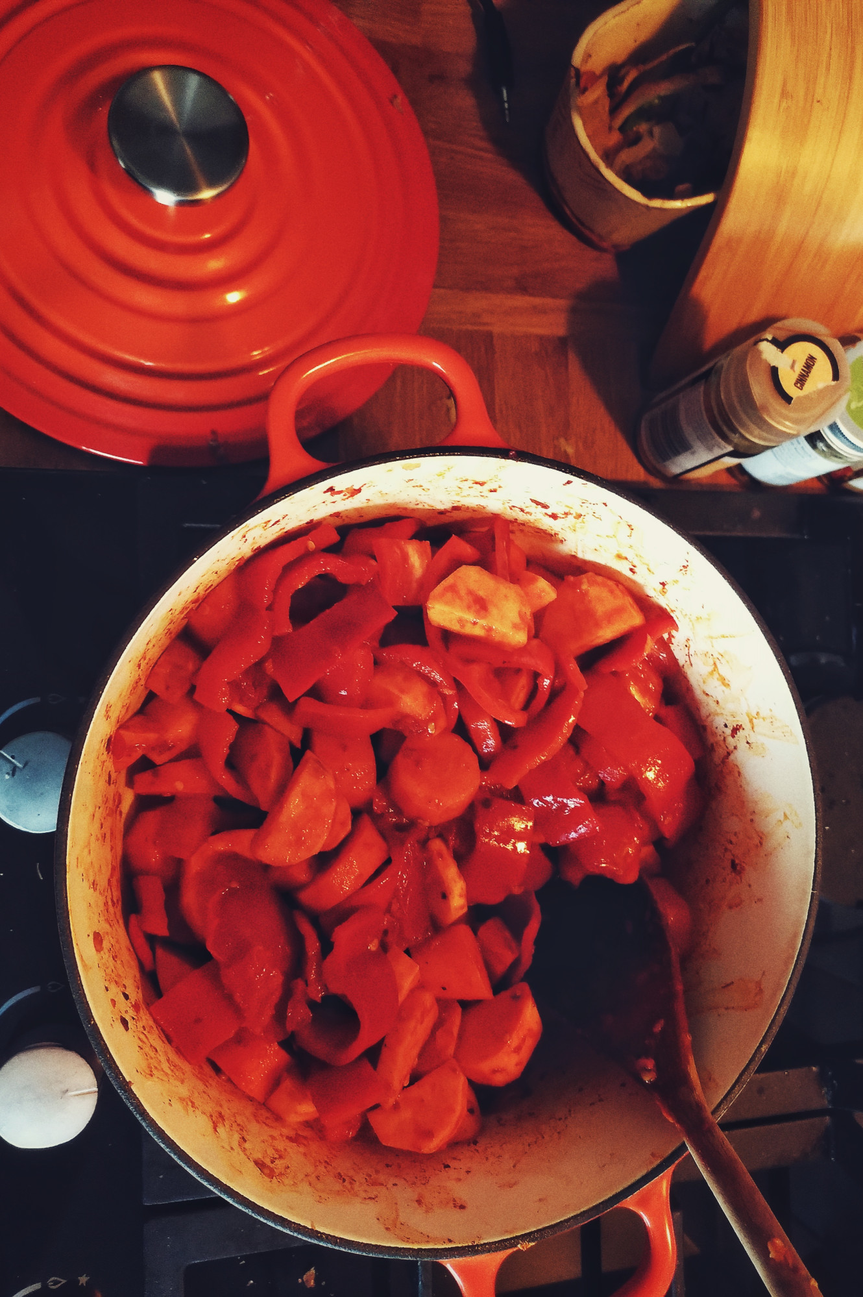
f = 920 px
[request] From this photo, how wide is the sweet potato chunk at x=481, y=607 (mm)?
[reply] 22mm
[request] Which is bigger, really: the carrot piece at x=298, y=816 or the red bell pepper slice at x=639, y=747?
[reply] The red bell pepper slice
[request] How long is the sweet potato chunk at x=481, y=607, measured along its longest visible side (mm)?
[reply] 34mm
